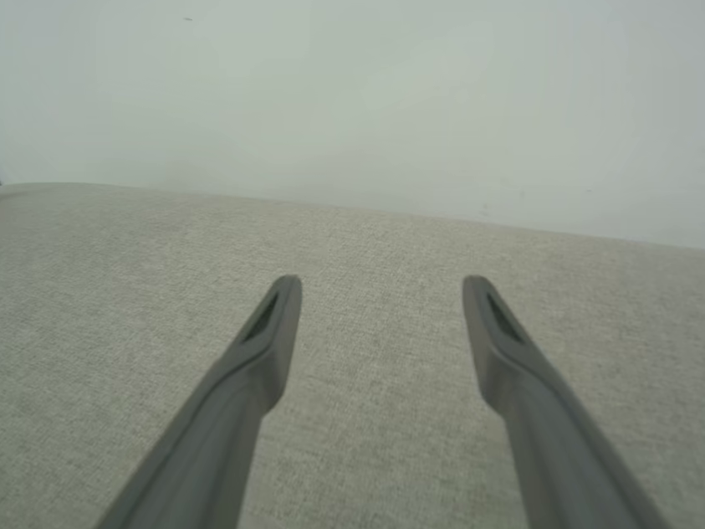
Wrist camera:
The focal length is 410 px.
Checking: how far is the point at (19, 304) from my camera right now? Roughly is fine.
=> 26 cm.
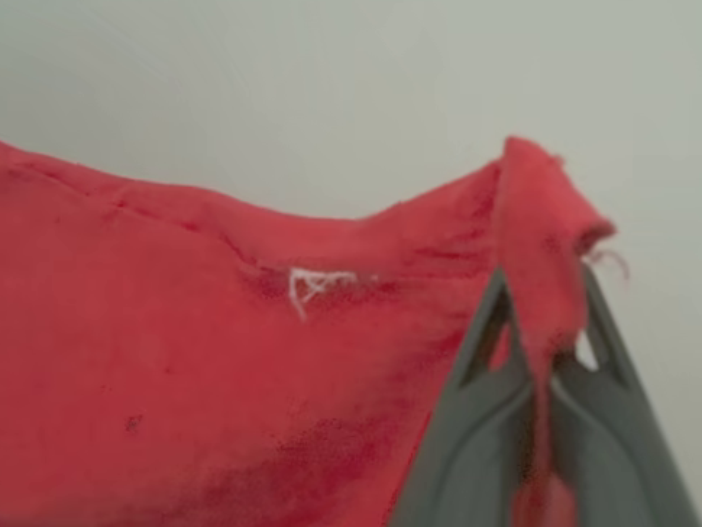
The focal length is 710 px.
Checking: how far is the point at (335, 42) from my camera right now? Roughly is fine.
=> 34 cm.
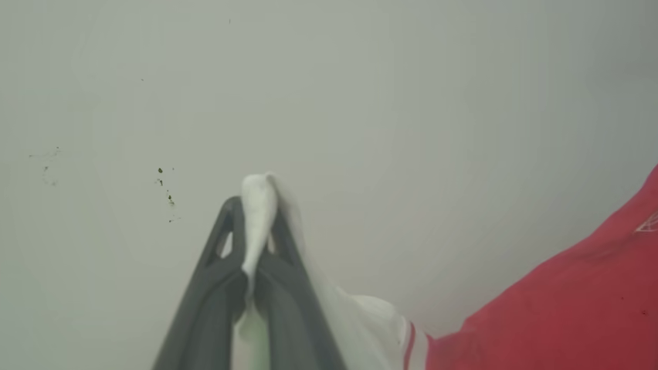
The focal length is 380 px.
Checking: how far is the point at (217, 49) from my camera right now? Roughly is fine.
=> 39 cm.
